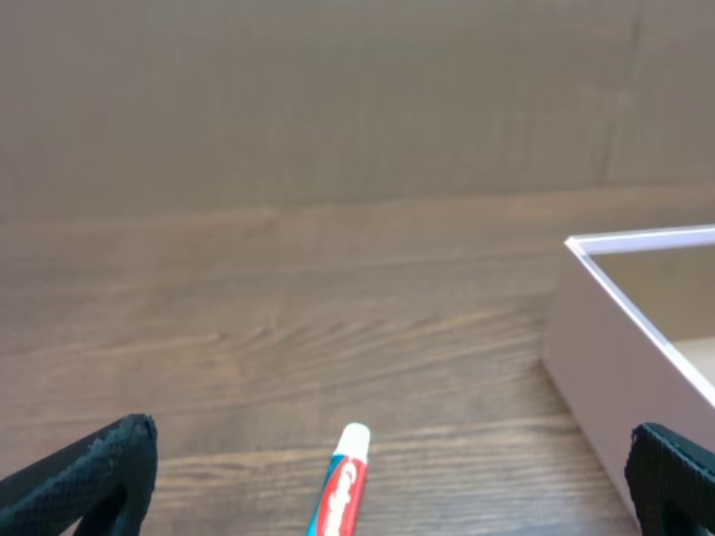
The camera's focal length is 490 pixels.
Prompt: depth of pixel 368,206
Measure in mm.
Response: 610

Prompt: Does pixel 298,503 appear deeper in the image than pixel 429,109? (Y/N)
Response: N

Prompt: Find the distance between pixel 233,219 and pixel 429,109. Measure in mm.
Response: 269

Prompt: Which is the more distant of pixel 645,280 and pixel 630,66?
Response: pixel 630,66

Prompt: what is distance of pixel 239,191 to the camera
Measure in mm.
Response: 602

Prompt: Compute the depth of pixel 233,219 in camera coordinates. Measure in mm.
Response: 597

